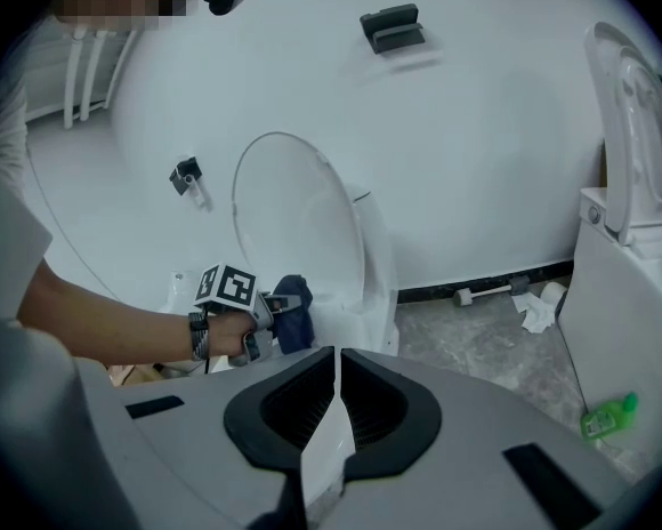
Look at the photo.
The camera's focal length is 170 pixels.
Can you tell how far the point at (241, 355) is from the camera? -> 9.6 inches
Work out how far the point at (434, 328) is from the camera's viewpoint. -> 24.8 inches
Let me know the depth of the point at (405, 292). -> 30.3 inches
